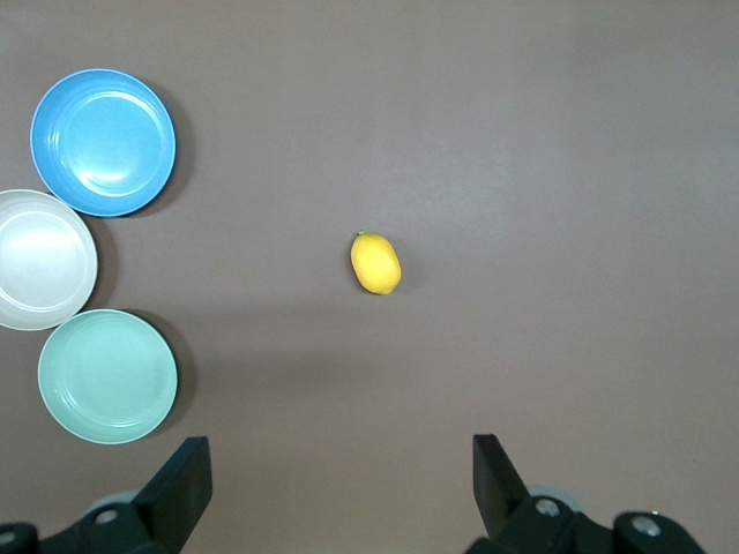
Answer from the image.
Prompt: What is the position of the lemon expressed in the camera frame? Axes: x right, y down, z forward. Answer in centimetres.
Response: (0.5, -1.8, 58.4)

